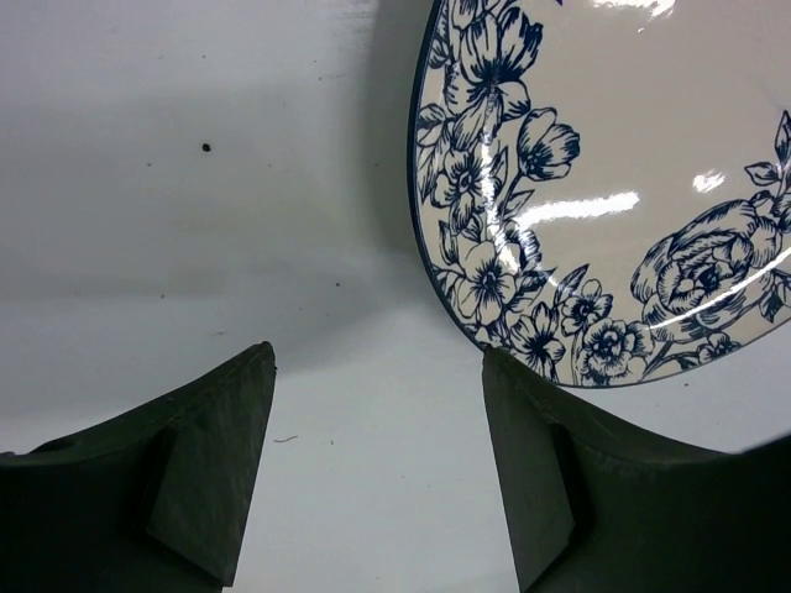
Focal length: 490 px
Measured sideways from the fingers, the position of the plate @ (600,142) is 0.074 meters right.
